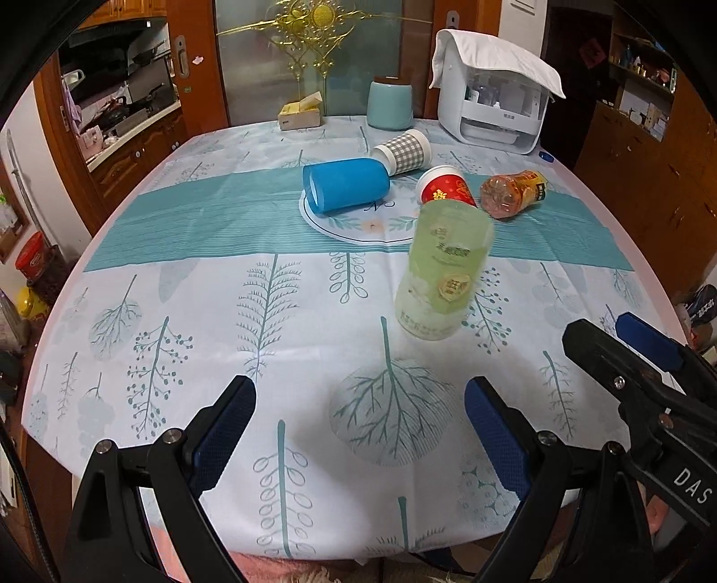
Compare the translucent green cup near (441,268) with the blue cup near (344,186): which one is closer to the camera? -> the translucent green cup
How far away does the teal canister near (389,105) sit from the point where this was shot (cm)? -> 51 centimeters
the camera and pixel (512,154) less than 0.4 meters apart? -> no
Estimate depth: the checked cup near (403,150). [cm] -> 37 centimeters
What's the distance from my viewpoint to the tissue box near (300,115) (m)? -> 0.54 meters
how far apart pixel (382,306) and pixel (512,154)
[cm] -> 61 centimeters
